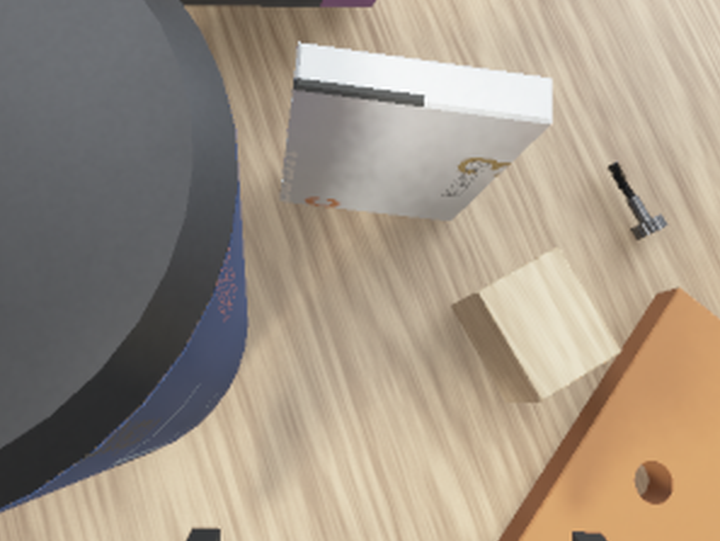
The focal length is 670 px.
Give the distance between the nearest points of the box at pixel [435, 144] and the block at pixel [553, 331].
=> ~21 mm
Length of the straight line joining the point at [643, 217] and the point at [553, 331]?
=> ~55 mm
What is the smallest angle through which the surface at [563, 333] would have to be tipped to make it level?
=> ~0 degrees
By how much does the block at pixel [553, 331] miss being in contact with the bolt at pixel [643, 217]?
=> ~34 mm
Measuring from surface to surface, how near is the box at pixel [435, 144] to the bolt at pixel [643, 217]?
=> ~48 mm
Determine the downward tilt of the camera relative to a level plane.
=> ~75 degrees
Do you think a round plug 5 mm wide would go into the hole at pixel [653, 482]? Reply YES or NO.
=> YES
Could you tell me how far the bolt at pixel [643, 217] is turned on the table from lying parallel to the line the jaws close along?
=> ~63 degrees
